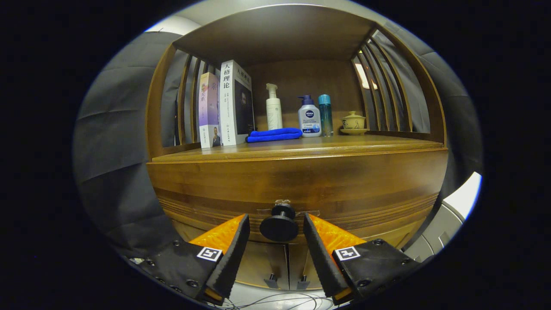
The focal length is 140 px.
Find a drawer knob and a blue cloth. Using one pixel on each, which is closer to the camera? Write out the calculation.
Drawer knob: pixel (279, 228), depth ≈ 12.4 cm
Blue cloth: pixel (274, 134), depth ≈ 34.6 cm
Compare the depths: 12.4 < 34.6
Closer: drawer knob
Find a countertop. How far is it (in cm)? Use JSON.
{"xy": [301, 148], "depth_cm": 16.1}
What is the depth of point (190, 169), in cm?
18.3
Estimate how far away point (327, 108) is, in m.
0.372
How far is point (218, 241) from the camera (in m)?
0.084
